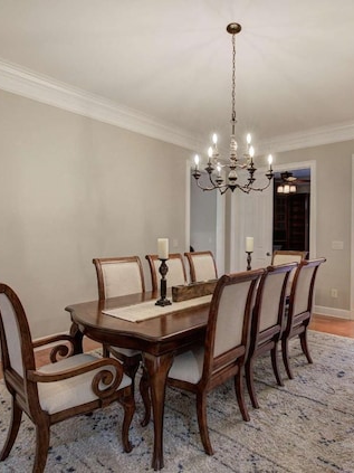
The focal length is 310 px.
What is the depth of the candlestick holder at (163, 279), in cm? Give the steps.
Endpoints: (163, 258), (163, 306)
Physical size ~ 35.2 cm
Size in the image = 306 - 258 = 48 px
Depth = focal length * physical size / size in the image = 310 * 35.2 / 48 = 227.3 cm
